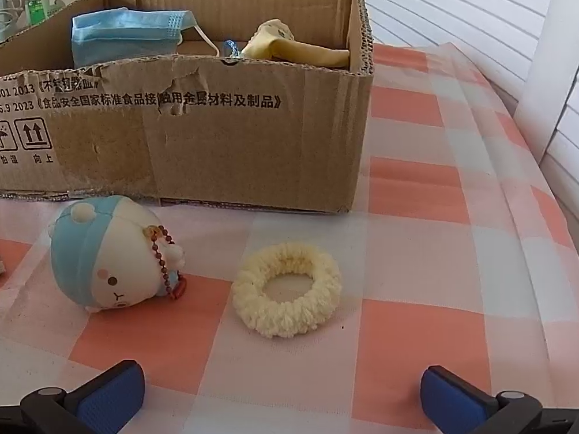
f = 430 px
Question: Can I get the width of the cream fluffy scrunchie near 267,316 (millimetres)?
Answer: 43 mm

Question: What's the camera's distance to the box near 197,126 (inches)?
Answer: 7.0 in

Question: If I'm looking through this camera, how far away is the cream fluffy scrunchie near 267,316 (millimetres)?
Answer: 164 mm

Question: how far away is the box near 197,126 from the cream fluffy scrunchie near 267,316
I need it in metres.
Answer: 0.087 m

